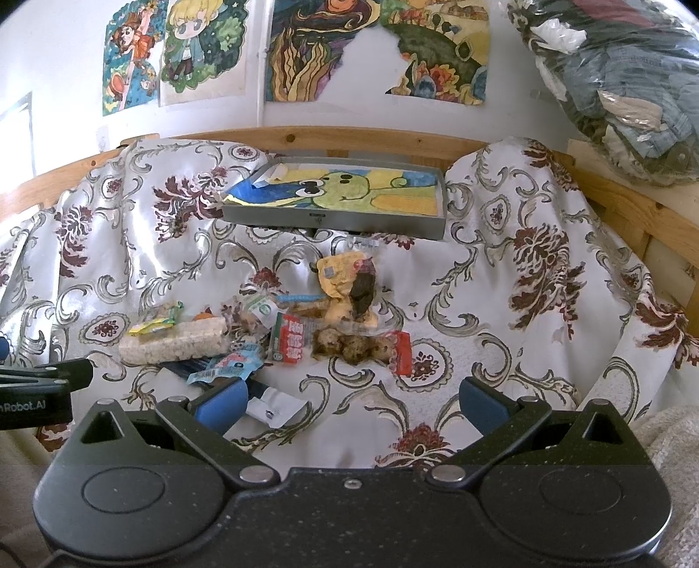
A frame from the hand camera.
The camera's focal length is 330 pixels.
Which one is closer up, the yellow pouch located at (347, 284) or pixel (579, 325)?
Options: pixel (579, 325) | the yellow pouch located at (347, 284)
pixel (579, 325)
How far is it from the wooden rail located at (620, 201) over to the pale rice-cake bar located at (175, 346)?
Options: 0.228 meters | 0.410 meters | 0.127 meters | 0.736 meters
0.736 meters
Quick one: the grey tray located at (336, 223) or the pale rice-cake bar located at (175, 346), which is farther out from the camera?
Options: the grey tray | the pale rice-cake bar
the grey tray
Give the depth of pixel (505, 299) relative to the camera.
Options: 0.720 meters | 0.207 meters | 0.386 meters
0.386 meters
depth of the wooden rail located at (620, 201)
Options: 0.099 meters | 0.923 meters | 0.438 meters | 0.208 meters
0.438 meters
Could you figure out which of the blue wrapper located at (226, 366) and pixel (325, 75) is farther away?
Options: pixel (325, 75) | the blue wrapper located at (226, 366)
pixel (325, 75)
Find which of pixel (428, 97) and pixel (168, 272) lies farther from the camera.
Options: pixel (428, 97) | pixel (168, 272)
pixel (428, 97)
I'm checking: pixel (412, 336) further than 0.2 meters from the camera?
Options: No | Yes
Yes
